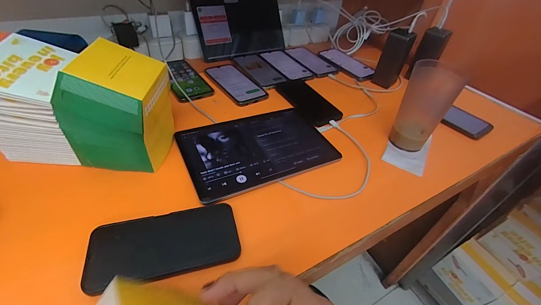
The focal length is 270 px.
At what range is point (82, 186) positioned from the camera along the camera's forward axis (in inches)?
14.85

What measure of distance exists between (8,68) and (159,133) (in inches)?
7.43

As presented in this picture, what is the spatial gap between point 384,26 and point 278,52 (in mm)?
344

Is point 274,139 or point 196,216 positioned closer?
point 196,216

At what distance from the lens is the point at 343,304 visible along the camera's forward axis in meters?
1.083

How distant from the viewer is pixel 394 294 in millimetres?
1109

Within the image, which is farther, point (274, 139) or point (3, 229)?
point (274, 139)

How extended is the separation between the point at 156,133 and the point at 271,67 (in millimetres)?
380

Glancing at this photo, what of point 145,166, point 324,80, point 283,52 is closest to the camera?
point 145,166

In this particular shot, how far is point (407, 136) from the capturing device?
1.573ft

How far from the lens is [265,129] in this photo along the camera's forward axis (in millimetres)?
496

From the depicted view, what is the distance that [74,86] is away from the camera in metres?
0.304

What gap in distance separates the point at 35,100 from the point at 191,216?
0.765ft

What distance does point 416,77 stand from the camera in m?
0.449

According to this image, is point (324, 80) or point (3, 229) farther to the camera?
point (324, 80)

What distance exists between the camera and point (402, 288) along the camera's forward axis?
43.93 inches

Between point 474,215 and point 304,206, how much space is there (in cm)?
87.4

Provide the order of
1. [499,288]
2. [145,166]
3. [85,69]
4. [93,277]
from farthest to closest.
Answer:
[499,288]
[145,166]
[85,69]
[93,277]

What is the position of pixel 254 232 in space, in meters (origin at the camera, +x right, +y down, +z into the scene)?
(-0.021, 0.103, 0.341)

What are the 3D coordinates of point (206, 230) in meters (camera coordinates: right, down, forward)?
(-0.081, 0.098, 0.335)

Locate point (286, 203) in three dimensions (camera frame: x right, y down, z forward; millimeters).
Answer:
(23, 72, 378)

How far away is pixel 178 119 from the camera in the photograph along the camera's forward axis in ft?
1.614

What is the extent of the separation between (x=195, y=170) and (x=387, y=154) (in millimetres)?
334
